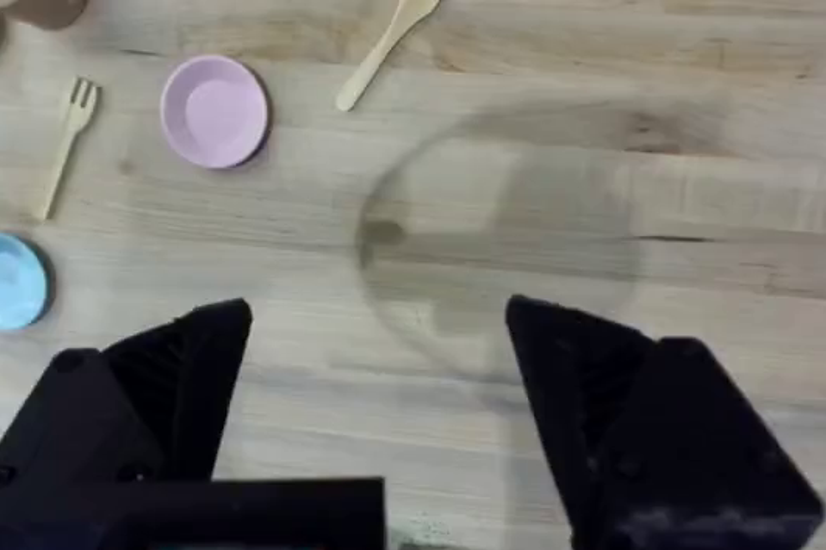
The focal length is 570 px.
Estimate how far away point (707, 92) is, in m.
0.382
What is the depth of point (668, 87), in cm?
38.4
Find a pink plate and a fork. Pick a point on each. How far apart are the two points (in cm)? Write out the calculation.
Pink plate: pixel (213, 109), depth ≈ 41.3 cm
Fork: pixel (84, 92), depth ≈ 42.6 cm
Offset in the image plane ≈ 10.2 cm
Depth offset = 42.6 - 41.3 = 1.3 cm
Total distance = √(offset in the image plane² + depth offset²) = √(10.2² + 1.3²) = 10.3 cm
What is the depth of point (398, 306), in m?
0.430
